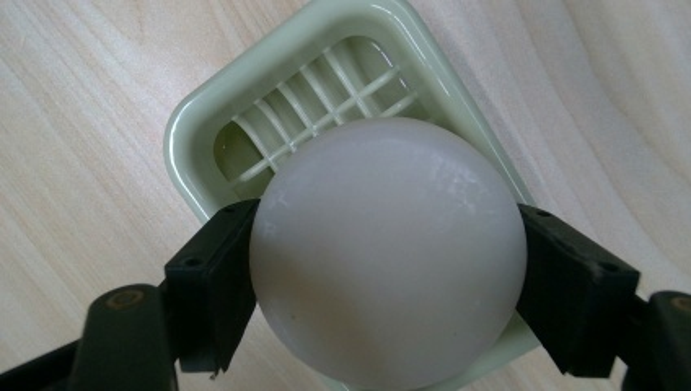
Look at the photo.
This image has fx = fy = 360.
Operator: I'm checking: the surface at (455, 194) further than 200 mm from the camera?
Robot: No
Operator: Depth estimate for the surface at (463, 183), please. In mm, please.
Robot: 74 mm
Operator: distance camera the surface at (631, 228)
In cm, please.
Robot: 13.4 cm
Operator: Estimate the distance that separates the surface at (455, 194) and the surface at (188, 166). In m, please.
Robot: 0.076 m
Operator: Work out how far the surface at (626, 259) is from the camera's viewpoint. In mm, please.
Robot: 136 mm
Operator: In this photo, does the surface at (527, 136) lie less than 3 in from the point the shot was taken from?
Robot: No
